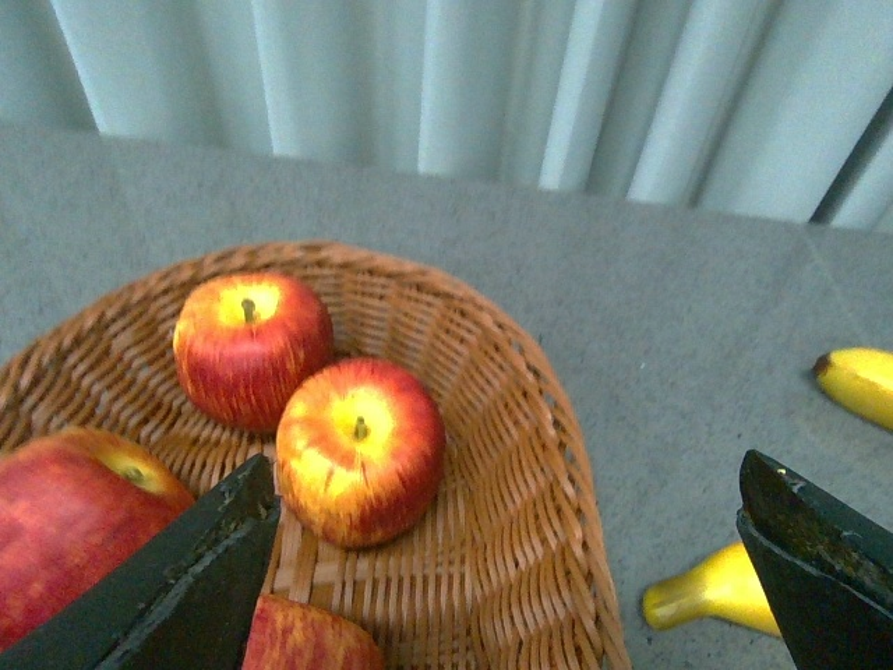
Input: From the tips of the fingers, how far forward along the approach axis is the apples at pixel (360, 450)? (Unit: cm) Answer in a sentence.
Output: The approach-axis offset between the TCP and the apples at pixel (360, 450) is 7.9 cm.
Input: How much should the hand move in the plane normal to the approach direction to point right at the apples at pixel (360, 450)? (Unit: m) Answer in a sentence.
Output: The alignment correction needed for the apples at pixel (360, 450) in the gripper frame is 0.040 m to the left and 0.066 m down.
